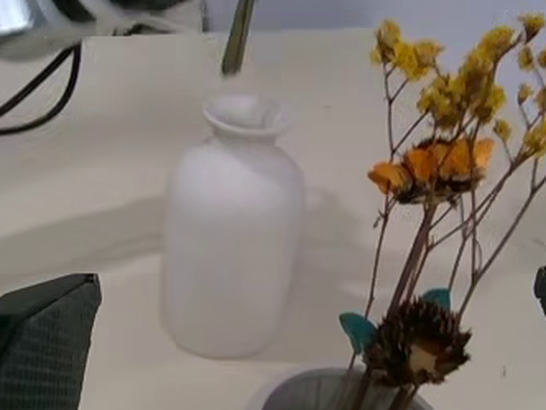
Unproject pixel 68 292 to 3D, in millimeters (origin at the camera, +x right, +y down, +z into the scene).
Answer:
(-29, 12, 91)

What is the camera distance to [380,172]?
20.0 cm

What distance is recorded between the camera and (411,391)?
0.176 metres

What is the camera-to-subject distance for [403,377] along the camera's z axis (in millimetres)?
172

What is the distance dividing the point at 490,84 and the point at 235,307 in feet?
0.713

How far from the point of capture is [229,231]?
0.339 meters

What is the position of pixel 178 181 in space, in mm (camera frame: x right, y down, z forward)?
(-50, -12, 344)

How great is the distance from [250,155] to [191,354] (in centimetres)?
13.9

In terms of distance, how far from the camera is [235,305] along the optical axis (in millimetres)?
359

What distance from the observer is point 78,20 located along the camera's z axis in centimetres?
34.2

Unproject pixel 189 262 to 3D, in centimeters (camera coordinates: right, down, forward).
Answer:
(-4.6, 3.2, 35.5)

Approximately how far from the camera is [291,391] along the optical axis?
0.193 meters

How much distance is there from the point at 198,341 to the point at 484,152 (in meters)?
0.243

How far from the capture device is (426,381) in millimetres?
170

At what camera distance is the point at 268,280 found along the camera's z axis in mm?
358
